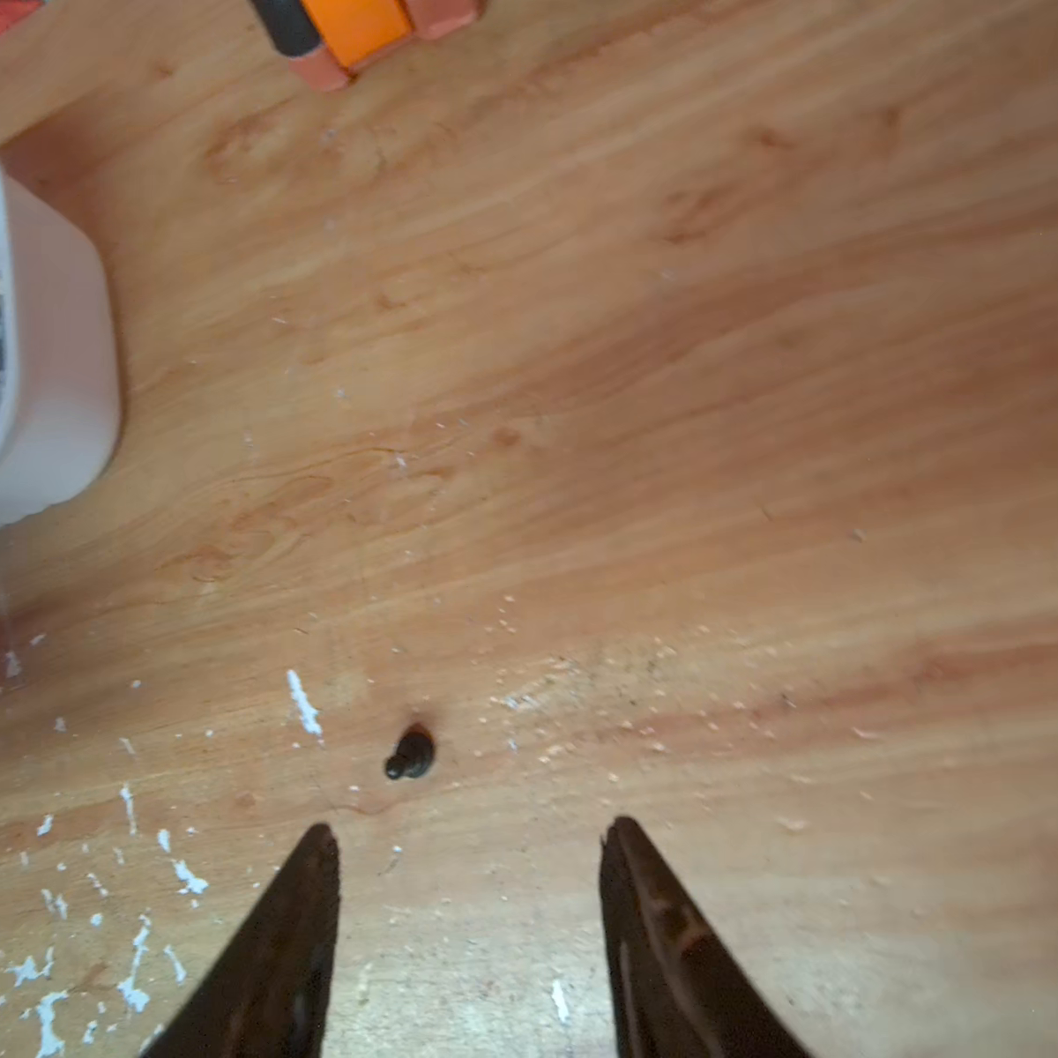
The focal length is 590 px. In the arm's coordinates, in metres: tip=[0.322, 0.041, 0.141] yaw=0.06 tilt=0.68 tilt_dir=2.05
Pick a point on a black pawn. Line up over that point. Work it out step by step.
Black pawn: pixel (413, 755)
Spot straight below the gripper: (588, 720)
Gap right in the image: about -0.065 m
Gap up in the image: about -0.015 m
Image right, in the arm's axes = (cos(yaw), sin(yaw)) = (cos(0.06), sin(0.06)) = (0.998, 0.060)
Image up, in the arm's axes = (-sin(yaw), cos(yaw)) = (-0.060, 0.998)
Move = gap right * image right + gap up * image up = -0.065 * (0.998, 0.060) + (-0.015) * (-0.060, 0.998) = (-0.064, -0.019) m
Goal = tip + move = (0.322, 0.041) + (-0.064, -0.019) = (0.258, 0.022) m
Distance to move = sqrt((-0.064)^2 + (-0.019)^2) = 0.067 m
Lined up before the move (within 0.02 m)? 0.067 >= 0.02, so no
